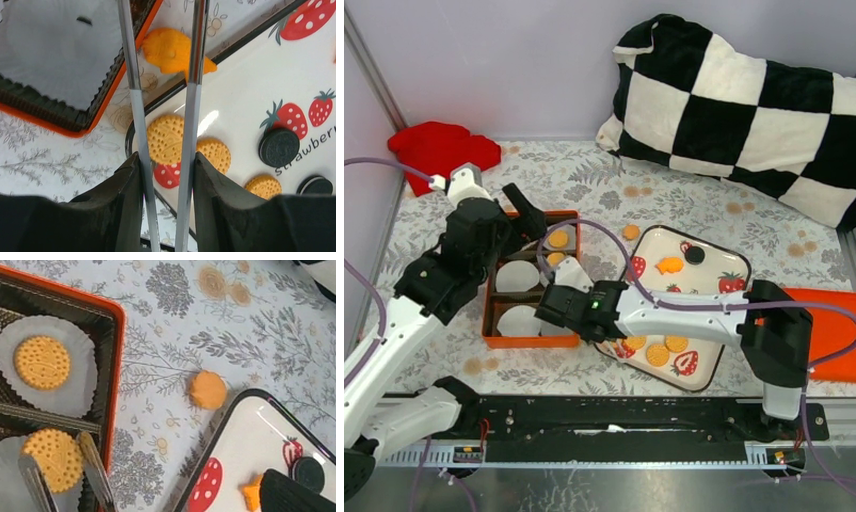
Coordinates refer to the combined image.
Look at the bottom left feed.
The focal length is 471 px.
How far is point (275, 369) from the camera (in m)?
0.556
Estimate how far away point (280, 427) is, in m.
0.535
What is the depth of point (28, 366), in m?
0.395
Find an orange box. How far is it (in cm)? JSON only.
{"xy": [108, 370], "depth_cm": 39.9}
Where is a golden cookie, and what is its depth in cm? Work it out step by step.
Location: (53, 458)
Edge pixels: (36, 432), (77, 483)
Size in pixels = √((77 − 36)² + (483 − 432)²) = 65 px
Real size ≈ 4.8 cm
Depth = focal length × real size / size in pixels = 471 × 4.8 / 65 = 34.8 cm
